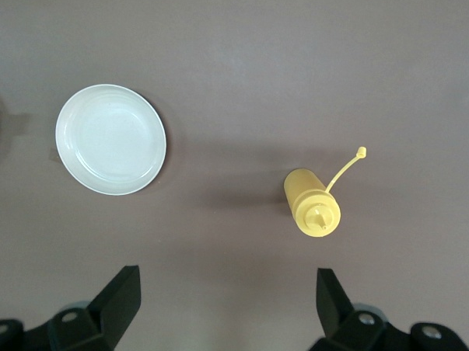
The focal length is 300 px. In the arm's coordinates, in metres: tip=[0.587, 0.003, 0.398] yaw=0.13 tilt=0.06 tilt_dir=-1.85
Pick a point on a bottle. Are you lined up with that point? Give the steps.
Bottle: at (313, 203)
Spot straight below the gripper: (248, 160)
Error right in the picture ≈ 0.090 m
Error up in the picture ≈ -0.032 m
Picture right, in the arm's axes = (cos(yaw), sin(yaw)) = (cos(0.13), sin(0.13)) = (0.992, 0.130)
Picture up, in the arm's axes = (-sin(yaw), cos(yaw)) = (-0.130, 0.992)
Move = error right × picture right + error up × picture up = 0.090 × (0.992, 0.130) + (-0.032) × (-0.130, 0.992) = (0.093, -0.020) m
Goal = tip + move = (0.587, 0.003) + (0.093, -0.020) = (0.680, -0.017) m
Distance to move = √(0.093² + (-0.020)²) = 0.095 m
Lined up (within 0.02 m)? 0.095 ≥ 0.02, so no
